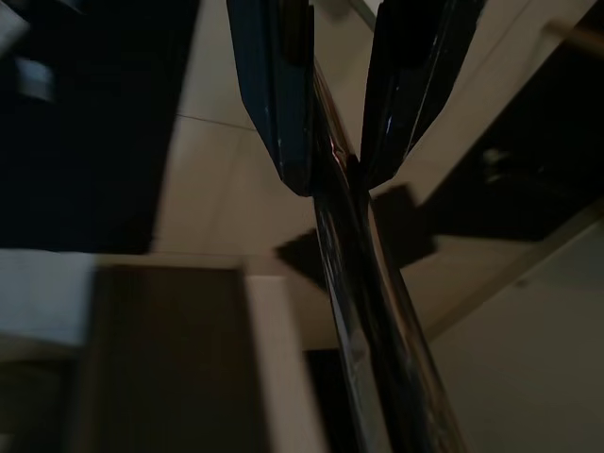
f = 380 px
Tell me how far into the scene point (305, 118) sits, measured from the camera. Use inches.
3.0 in
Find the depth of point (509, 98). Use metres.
0.934 m
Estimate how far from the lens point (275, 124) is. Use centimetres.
7.9 cm
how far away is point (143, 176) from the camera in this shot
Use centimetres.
87.8 cm
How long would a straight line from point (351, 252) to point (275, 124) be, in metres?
0.033 m
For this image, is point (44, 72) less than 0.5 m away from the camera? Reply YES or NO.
NO
